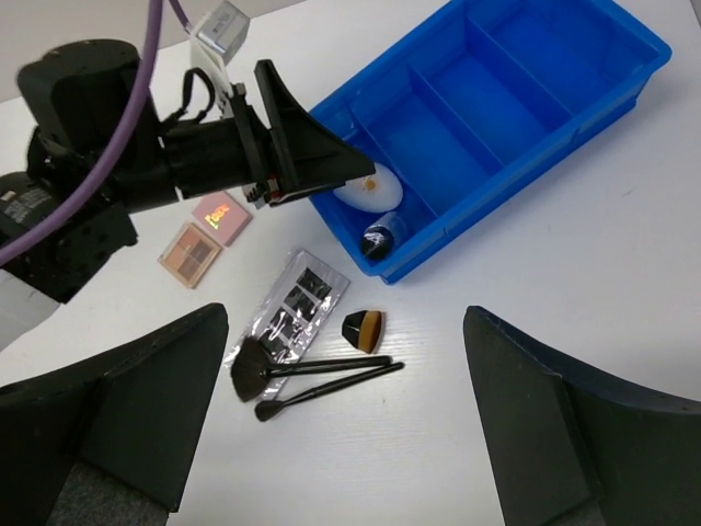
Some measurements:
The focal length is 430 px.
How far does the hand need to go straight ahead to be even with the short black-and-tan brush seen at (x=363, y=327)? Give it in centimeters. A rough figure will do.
16 cm.

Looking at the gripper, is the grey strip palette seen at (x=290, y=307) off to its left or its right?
Left.

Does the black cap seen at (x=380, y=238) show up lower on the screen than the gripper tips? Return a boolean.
False.

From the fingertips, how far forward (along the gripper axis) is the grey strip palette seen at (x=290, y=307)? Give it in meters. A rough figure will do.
0.21 m.

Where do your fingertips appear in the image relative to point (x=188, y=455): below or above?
Above.

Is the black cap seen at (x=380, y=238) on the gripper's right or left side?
Right.

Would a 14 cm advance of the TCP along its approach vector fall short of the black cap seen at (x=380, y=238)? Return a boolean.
True

